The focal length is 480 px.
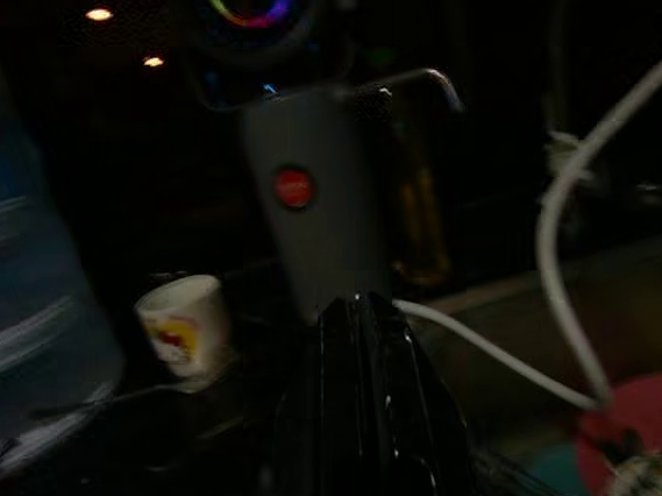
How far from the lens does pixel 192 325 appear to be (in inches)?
18.21

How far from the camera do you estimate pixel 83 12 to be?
49.1 centimetres

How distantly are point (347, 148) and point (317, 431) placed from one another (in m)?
0.39

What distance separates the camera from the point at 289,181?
44.6 cm

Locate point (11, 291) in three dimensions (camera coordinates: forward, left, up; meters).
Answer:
(0.405, 0.277, -0.038)

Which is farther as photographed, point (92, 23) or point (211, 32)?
point (92, 23)

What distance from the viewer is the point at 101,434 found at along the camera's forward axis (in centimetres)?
44.1

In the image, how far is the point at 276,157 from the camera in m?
0.44

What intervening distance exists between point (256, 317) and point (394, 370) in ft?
1.69

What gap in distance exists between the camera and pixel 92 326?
18.36 inches

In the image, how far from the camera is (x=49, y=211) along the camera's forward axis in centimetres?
44.4

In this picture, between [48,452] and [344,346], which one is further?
[48,452]

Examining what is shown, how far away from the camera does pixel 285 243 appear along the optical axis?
0.48m

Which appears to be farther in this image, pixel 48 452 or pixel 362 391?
pixel 48 452

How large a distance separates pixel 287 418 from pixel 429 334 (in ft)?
1.51

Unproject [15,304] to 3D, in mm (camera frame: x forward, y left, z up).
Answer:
(408, 275, -49)

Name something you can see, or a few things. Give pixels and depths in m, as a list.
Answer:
- small white cup [184, 323]: 0.461 m

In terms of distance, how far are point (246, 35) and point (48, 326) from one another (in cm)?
31.5
